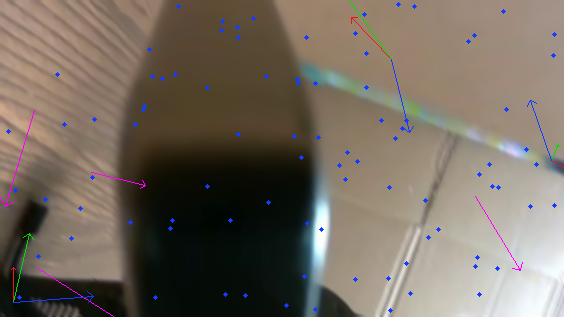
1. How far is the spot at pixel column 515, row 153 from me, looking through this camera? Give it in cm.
109.5 cm
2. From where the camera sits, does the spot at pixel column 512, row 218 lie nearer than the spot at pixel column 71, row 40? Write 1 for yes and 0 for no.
0
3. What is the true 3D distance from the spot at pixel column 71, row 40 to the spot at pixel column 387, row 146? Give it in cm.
87.3 cm
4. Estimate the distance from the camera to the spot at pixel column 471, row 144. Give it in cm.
109.7 cm
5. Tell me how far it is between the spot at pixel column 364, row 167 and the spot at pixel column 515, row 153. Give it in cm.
31.4 cm
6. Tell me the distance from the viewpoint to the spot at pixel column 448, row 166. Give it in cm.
108.8 cm
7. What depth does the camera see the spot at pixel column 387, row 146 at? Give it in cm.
109.1 cm
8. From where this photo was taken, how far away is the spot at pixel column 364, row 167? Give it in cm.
108.2 cm
